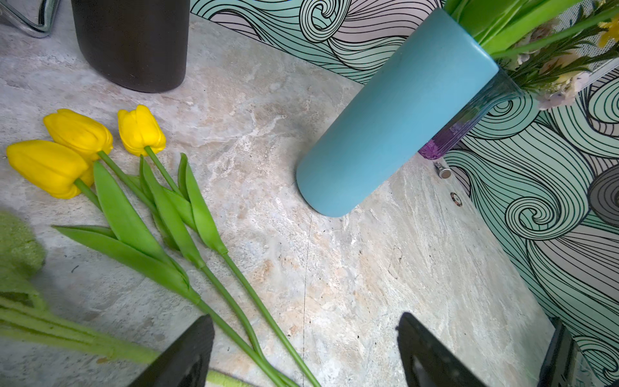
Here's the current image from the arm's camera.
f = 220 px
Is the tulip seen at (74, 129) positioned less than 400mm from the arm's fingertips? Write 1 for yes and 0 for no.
1

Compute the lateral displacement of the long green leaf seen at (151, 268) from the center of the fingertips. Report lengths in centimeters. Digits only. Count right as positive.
-12

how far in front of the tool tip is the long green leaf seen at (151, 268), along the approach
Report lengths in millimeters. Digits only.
66

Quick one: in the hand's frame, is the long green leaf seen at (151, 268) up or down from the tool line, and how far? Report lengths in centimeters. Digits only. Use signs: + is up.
-3

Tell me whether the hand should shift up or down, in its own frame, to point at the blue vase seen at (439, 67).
up

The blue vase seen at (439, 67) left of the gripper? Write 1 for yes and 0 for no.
0

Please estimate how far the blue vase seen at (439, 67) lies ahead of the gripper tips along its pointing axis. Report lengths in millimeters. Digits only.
133

